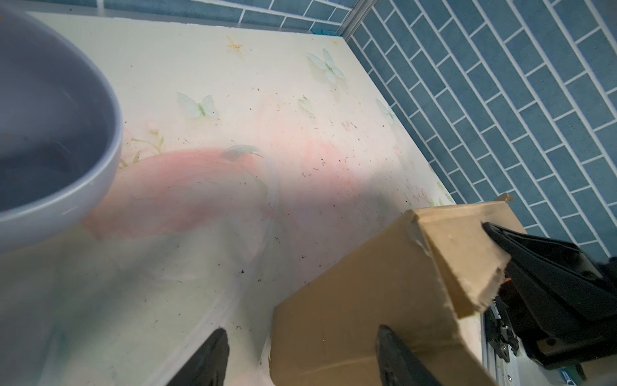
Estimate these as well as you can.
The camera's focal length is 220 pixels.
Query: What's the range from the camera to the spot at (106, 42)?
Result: Relative to the camera, the spot at (106, 42) sits at a depth of 219 mm.
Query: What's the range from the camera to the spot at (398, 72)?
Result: Relative to the camera, the spot at (398, 72) sits at a depth of 674 mm.
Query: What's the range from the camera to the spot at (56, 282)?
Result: Relative to the camera, the spot at (56, 282) sits at a depth of 138 mm.
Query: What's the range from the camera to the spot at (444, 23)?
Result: Relative to the camera, the spot at (444, 23) sits at a depth of 571 mm.
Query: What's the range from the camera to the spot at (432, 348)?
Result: Relative to the camera, the spot at (432, 348) sits at a depth of 88 mm.
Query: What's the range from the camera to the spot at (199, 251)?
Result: Relative to the camera, the spot at (199, 251) sits at a depth of 195 mm.
